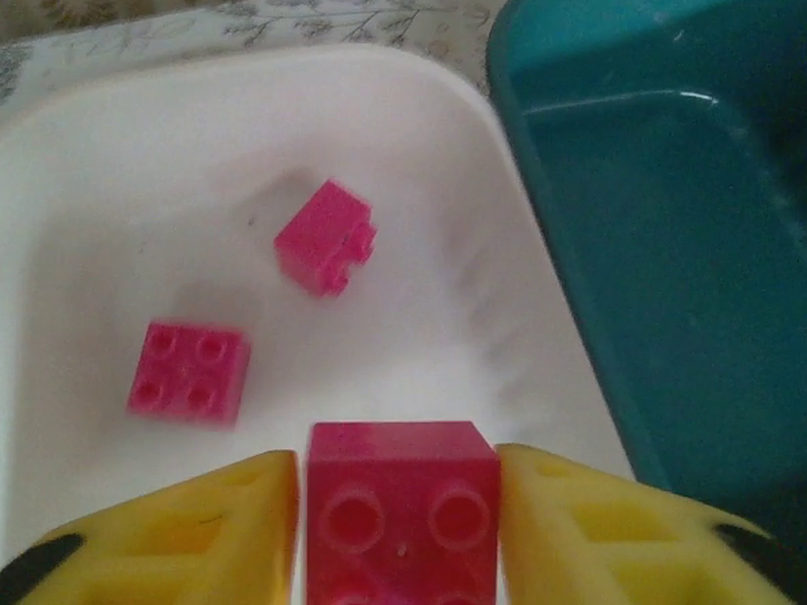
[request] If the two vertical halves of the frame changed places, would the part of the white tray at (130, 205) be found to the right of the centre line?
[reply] yes
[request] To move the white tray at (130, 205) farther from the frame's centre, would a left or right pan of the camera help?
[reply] right
